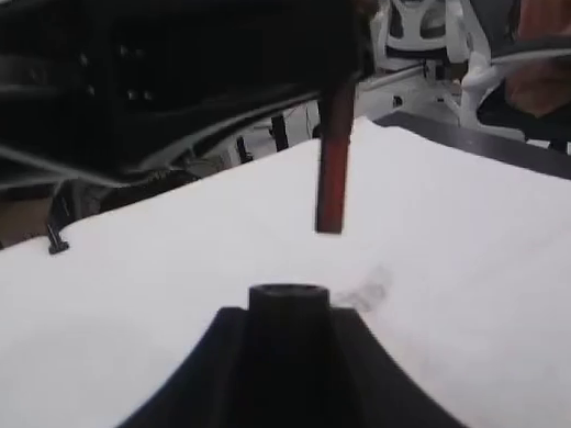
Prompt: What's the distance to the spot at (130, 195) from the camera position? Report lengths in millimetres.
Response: 2056 mm

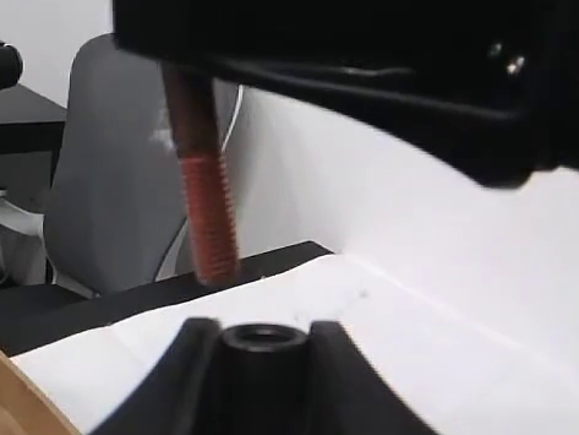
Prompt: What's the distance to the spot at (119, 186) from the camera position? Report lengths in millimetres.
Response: 1068 mm

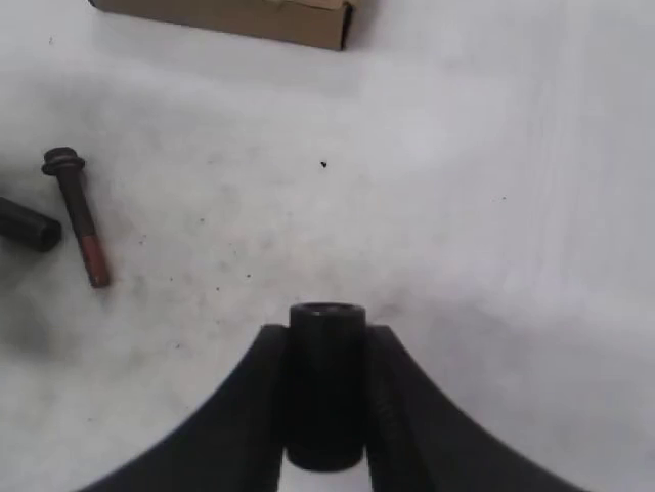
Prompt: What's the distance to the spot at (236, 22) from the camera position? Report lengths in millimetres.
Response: 277 mm

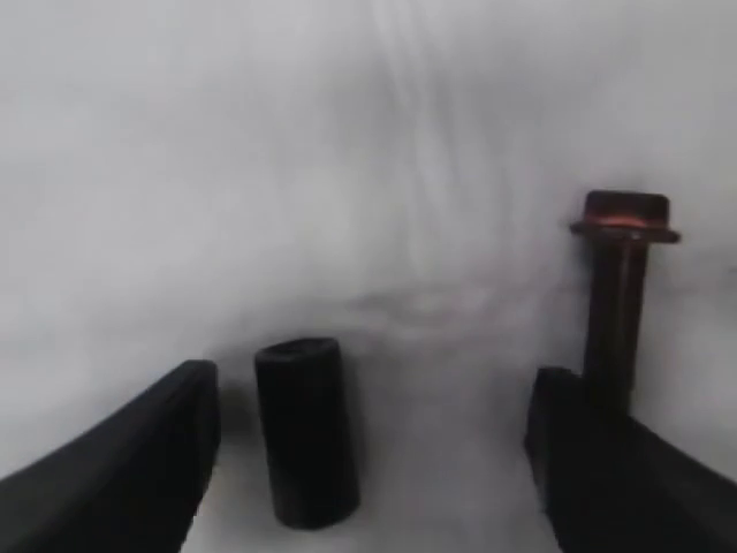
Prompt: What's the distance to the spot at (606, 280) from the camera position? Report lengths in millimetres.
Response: 113 mm

